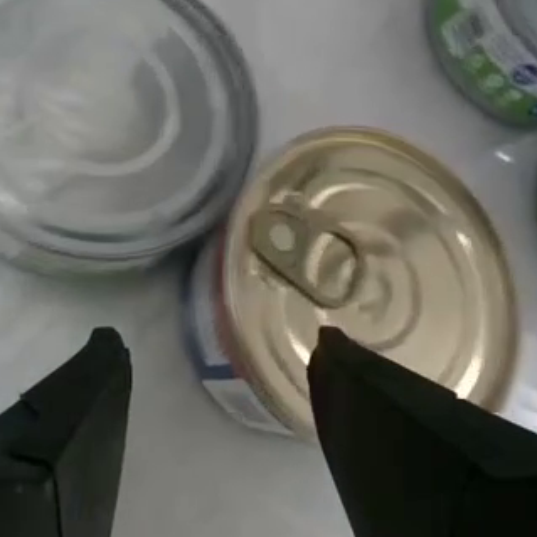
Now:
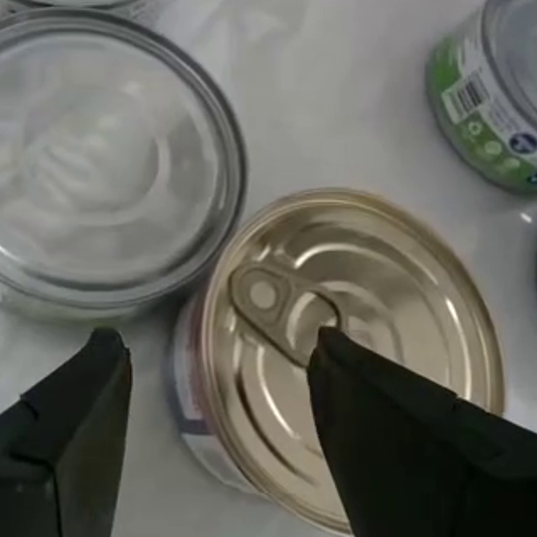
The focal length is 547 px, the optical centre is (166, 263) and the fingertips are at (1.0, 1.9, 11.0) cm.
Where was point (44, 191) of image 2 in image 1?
[52, 139]
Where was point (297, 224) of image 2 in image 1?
[312, 164]
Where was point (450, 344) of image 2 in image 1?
[464, 277]
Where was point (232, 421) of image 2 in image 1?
[258, 362]
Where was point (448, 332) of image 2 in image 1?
[462, 266]
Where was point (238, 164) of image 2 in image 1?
[247, 102]
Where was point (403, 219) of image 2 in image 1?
[415, 156]
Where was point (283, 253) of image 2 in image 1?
[300, 194]
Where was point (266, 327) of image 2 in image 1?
[287, 269]
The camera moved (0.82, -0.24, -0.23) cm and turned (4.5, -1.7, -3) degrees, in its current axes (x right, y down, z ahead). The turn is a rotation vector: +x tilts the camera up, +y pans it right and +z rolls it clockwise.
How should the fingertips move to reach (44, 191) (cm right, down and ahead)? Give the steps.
Match in image 1: (52, 139)
Lens distortion: small
With the camera's turn undone = (52, 139) rotated by (-4.5, 1.7, 3) degrees = (76, 179)
Disparity in x = 76 − 44 = 32 px
Pixels from centre = 76 − 166 = -90 px
Depth = (focal length × move right − pixels from centre × move ahead) ÷ disparity = (547 × 0.82 − (-90) × (-0.23)) ÷ 32 = (448.54 − 20.7) ÷ 32 = 427.84 ÷ 32 = 13.4 cm
Right of the camera = (x − centre x) × depth ÷ focal length = (44 − 166) × 13.4 ÷ 547 = -3.0 cm
Down from the camera = (y − centre y) × depth ÷ focal length = (191 − 263) × 13.4 ÷ 547 = -1.8 cm
Offset = (right, down, depth) − fingertips = (-3.0, -1.8, 13.4) − (1.0, 1.9, 11.0) = (-4.0, -3.7, 2.4) cm
Is that point where the fingertips would close? no
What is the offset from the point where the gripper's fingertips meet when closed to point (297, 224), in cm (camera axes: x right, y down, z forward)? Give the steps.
Match in image 1: (312, 164)
Lens distortion: small
With the camera's turn undone = (312, 164) rotated by (-4.5, 1.7, 3) degrees = (332, 215)
Disparity in x = 332 − 297 = 35 px
Pixels from centre = 332 − 166 = 166 px
Depth = (focal length × move right − pixels from centre × move ahead) ÷ disparity = (547 × 0.82 − 166 × (-0.23)) ÷ 35 = (448.54 − (-38.18)) ÷ 35 = 486.72 ÷ 35 = 13.9 cm
Right of the camera = (x − centre x) × depth ÷ focal length = (297 − 166) × 13.9 ÷ 547 = 3.3 cm
Down from the camera = (y − centre y) × depth ÷ focal length = (224 − 263) × 13.9 ÷ 547 = -1.0 cm
Offset = (right, down, depth) − fingertips = (3.3, -1.0, 13.9) − (1.0, 1.9, 11.0) = (2.3, -2.9, 2.9) cm
Is that point where the fingertips would close? no
